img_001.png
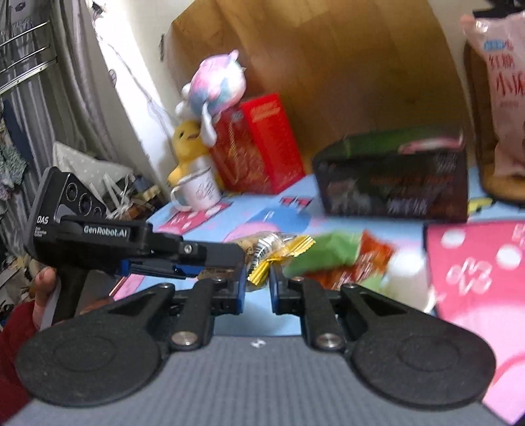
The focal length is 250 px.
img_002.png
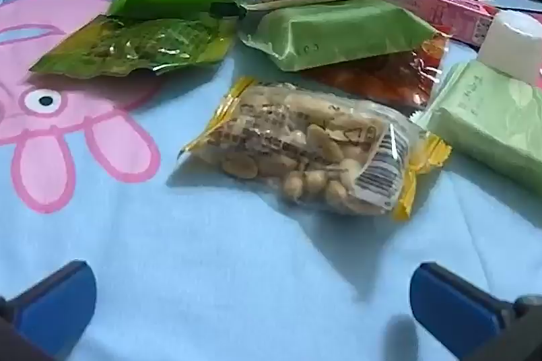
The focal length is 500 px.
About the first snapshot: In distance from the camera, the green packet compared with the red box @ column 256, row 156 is closer.
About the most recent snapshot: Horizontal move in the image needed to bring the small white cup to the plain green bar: left.
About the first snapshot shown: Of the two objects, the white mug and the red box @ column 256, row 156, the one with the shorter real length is the white mug.
